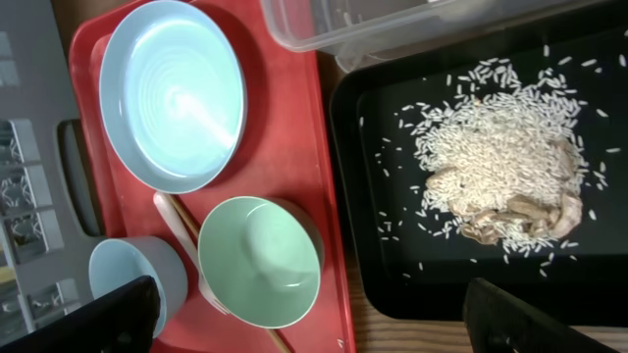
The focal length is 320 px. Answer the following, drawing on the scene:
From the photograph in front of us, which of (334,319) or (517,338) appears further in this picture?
(334,319)

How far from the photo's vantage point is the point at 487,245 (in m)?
0.243

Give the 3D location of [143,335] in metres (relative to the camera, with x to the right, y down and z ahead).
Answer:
(-0.046, 0.044, 0.086)

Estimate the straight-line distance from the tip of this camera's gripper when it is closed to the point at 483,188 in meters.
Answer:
0.185

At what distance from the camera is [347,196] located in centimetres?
24.2

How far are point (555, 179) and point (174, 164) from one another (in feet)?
1.116

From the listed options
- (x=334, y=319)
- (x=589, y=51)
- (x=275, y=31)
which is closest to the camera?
(x=275, y=31)

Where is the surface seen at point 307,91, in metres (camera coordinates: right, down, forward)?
(-0.003, -0.073, 0.275)

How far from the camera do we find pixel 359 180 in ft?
0.859

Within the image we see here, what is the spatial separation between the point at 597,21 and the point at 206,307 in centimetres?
41.9

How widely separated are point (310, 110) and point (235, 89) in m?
0.077

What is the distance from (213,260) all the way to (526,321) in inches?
10.83

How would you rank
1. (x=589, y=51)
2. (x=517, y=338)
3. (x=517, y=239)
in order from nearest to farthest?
(x=517, y=338)
(x=589, y=51)
(x=517, y=239)

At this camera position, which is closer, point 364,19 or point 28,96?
point 364,19

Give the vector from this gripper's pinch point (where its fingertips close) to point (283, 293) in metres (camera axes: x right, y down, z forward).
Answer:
(-0.027, 0.080, 0.215)

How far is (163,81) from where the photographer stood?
0.331 metres

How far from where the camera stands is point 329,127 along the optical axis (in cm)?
27.1

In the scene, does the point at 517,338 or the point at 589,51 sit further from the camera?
the point at 589,51

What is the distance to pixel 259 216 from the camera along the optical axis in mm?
312

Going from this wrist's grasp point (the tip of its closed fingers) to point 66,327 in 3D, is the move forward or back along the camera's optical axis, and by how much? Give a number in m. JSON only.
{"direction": "back", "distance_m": 0.032}

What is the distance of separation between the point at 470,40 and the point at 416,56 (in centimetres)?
3.3

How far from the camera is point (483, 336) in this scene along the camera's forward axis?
0.278ft

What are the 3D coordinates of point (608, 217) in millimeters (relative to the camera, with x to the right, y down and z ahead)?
(199, 28, 211)

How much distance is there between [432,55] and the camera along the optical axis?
0.206 metres

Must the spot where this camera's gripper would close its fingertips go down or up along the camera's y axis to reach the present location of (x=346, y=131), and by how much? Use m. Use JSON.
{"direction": "up", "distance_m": 0.069}

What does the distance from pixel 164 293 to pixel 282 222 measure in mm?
145

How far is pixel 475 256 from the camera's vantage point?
24.7 centimetres
